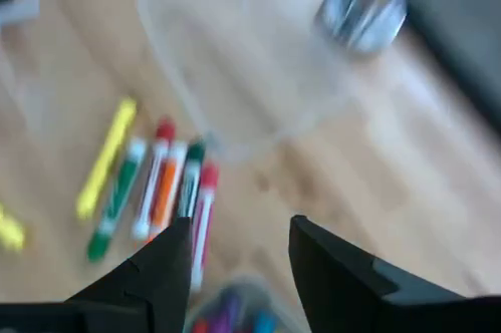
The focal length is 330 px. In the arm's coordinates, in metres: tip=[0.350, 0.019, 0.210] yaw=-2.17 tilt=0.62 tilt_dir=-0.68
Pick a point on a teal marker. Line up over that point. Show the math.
Teal marker: at (123, 182)
Where the gripper would land: (214, 252)
Offset right in the image ≈ -0.088 m
Offset up in the image ≈ 0.066 m
Image right, in the arm's axes = (cos(yaw), sin(yaw)) = (cos(-2.17), sin(-2.17)) = (-0.564, -0.826)
Image up, in the arm's axes = (-sin(yaw), cos(yaw)) = (0.826, -0.564)
Move = offset right × image right + offset up × image up = -0.088 × (-0.564, -0.826) + 0.066 × (0.826, -0.564) = (0.104, 0.035) m
Goal = tip + move = (0.350, 0.019) + (0.104, 0.035) = (0.454, 0.054) m
Length of the move = √(0.104² + 0.035²) = 0.110 m
Lined up before the move (within 0.02 m)? 0.110 ≥ 0.02, so no
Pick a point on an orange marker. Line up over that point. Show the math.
Orange marker: at (173, 167)
Where the gripper would land: (214, 252)
Offset right in the image ≈ -0.041 m
Offset up in the image ≈ 0.082 m
Image right, in the arm's axes = (cos(yaw), sin(yaw)) = (cos(-2.17), sin(-2.17)) = (-0.564, -0.826)
Image up, in the arm's axes = (-sin(yaw), cos(yaw)) = (0.826, -0.564)
Move = offset right × image right + offset up × image up = -0.041 × (-0.564, -0.826) + 0.082 × (0.826, -0.564) = (0.091, -0.012) m
Goal = tip + move = (0.350, 0.019) + (0.091, -0.012) = (0.441, 0.007) m
Length of the move = √(0.091² + (-0.012)²) = 0.092 m
Lined up before the move (within 0.02 m)? 0.092 ≥ 0.02, so no
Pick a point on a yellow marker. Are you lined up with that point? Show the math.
Yellow marker: at (123, 116)
Where the gripper would land: (214, 252)
Offset right in the image ≈ -0.093 m
Offset up in the image ≈ 0.133 m
Image right, in the arm's axes = (cos(yaw), sin(yaw)) = (cos(-2.17), sin(-2.17)) = (-0.564, -0.826)
Image up, in the arm's axes = (-sin(yaw), cos(yaw)) = (0.826, -0.564)
Move = offset right × image right + offset up × image up = -0.093 × (-0.564, -0.826) + 0.133 × (0.826, -0.564) = (0.162, 0.002) m
Goal = tip + move = (0.350, 0.019) + (0.162, 0.002) = (0.512, 0.021) m
Length of the move = √(0.162² + 0.002²) = 0.162 m
Lined up (within 0.02 m)? 0.162 ≥ 0.02, so no
